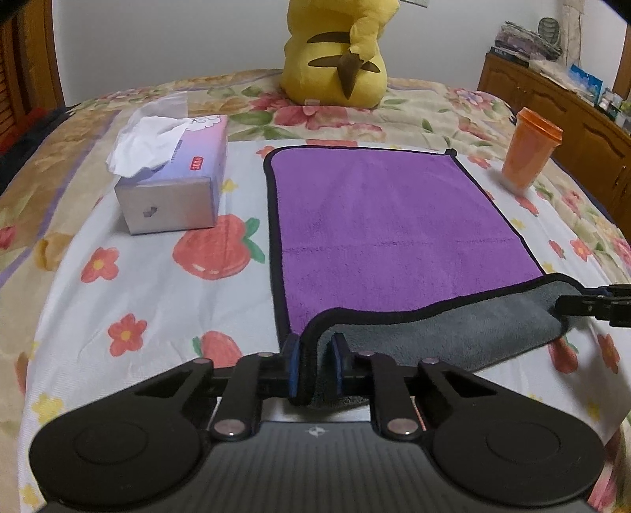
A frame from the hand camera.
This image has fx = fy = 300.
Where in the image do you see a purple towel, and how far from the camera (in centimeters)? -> x=387, y=221, 28.3 cm
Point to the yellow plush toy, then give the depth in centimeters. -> x=335, y=55, 46.4 cm
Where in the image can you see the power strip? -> Not in this picture.
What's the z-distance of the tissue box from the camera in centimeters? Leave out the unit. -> 21.6
